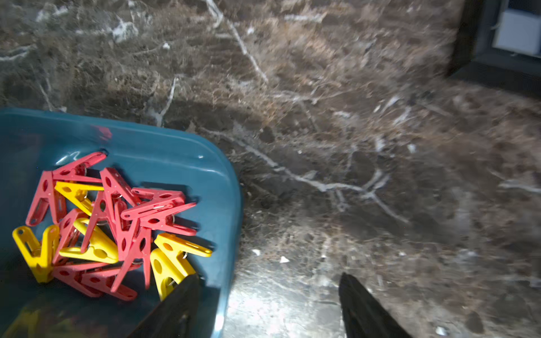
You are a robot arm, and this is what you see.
**If you stood behind the camera looking the way it points, which hand would be on the side of the red clothespin seen at (72, 171): left or right?
a) right b) left**
b

**Suppose the picture is rotated 360 degrees. Which side of the gripper would the yellow clothespin seen at (42, 264) then be on, right or left?
a) left b) right**
a

**From the camera's perspective, should a hand pushing the red clothespin seen at (72, 171) sideways away from the gripper start on its right or left side?
a) right b) left**
a

**Sweeping left in the camera image, does the gripper travel away from or toward the yellow clothespin seen at (42, 264)?
a) toward b) away from**
a

